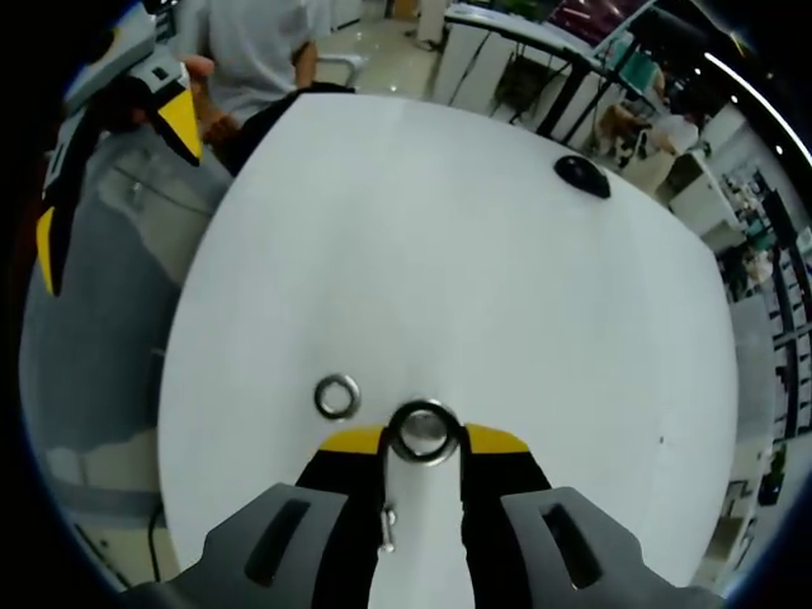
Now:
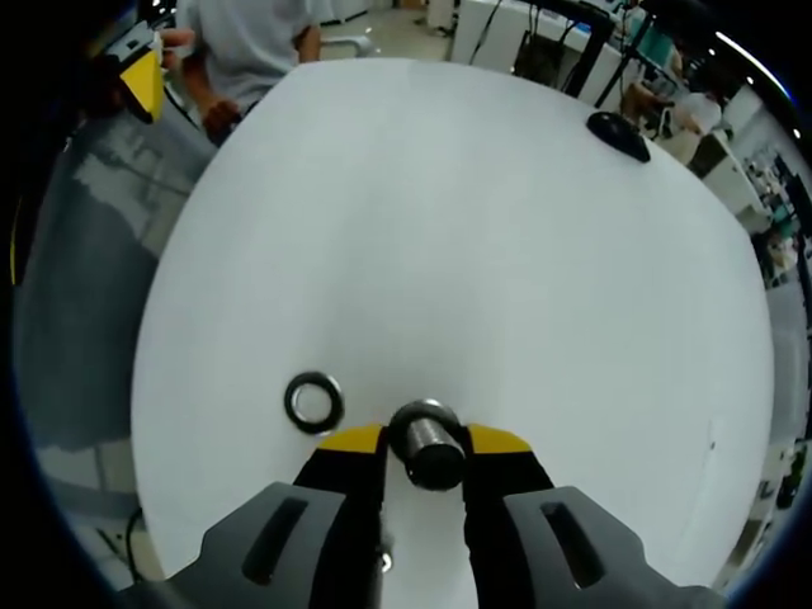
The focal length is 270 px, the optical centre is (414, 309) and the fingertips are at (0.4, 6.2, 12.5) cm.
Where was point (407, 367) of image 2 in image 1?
[406, 373]
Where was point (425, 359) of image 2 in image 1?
[420, 368]
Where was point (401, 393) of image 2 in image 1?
[403, 395]
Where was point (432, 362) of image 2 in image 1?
[425, 370]
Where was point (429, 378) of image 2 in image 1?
[423, 381]
